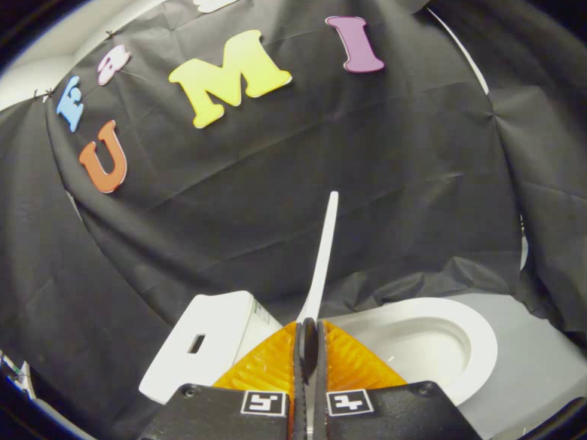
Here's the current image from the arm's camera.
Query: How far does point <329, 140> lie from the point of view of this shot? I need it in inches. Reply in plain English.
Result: Point <329, 140> sits 32.4 inches from the camera.
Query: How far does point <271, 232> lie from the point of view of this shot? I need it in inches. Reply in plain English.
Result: Point <271, 232> sits 40.0 inches from the camera.
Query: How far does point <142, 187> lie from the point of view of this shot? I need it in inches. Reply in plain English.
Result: Point <142, 187> sits 37.4 inches from the camera.
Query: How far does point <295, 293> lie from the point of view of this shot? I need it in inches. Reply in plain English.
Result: Point <295, 293> sits 45.8 inches from the camera.
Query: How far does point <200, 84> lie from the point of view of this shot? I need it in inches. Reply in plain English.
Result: Point <200, 84> sits 28.4 inches from the camera.
